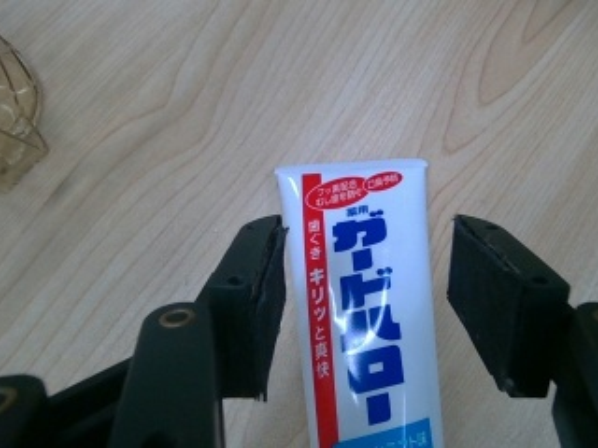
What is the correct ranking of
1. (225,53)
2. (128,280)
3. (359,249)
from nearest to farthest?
1. (359,249)
2. (128,280)
3. (225,53)

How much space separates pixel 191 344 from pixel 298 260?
0.083 metres

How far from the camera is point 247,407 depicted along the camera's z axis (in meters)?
0.154

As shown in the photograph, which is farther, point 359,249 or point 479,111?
point 479,111

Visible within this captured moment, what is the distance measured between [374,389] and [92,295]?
119mm

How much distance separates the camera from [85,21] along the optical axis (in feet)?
0.659

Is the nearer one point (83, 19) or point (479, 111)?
point (479, 111)

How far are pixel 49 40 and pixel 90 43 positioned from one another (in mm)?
20

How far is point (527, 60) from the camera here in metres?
0.177

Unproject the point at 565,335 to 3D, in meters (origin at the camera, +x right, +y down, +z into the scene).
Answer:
(0.047, 0.020, 0.068)

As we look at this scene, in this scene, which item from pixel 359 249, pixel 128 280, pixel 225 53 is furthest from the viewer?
pixel 225 53

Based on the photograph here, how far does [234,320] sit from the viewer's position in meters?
0.074

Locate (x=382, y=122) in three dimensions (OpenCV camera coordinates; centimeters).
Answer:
(3.7, -4.5, 17.6)

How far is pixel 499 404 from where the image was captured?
145mm

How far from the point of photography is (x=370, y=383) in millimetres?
124

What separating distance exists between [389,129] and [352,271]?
7.0 centimetres

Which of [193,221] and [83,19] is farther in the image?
[83,19]

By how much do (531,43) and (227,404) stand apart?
203mm

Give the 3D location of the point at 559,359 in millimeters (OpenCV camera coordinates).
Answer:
(47, 24, 70)

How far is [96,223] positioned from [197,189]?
0.147 ft

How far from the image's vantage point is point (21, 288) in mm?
173

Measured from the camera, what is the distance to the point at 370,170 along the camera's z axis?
15.9 centimetres

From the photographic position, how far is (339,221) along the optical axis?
0.150m
